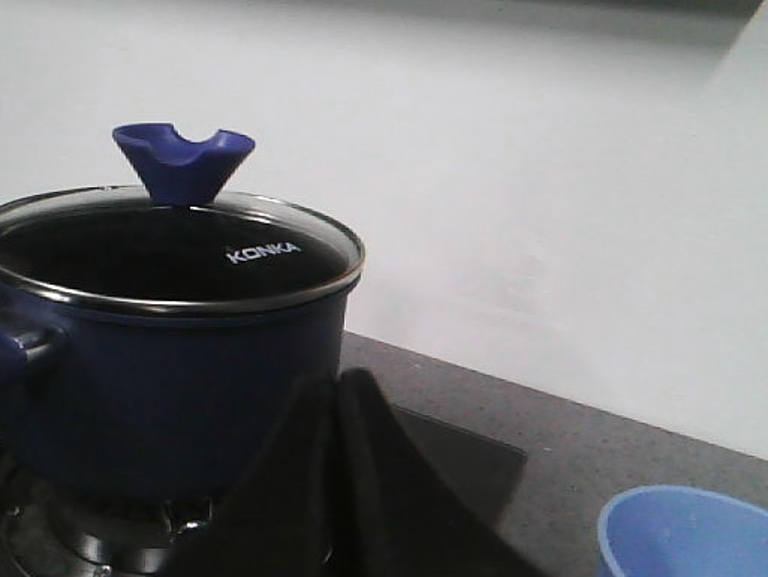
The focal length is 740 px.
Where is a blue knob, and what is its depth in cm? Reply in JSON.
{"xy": [181, 171], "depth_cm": 31.9}
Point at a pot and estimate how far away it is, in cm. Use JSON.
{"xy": [138, 348], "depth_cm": 26.6}
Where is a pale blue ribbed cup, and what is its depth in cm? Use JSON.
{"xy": [677, 543], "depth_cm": 26.4}
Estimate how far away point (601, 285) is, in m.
0.512
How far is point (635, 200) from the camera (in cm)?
49.0
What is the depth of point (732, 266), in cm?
47.6
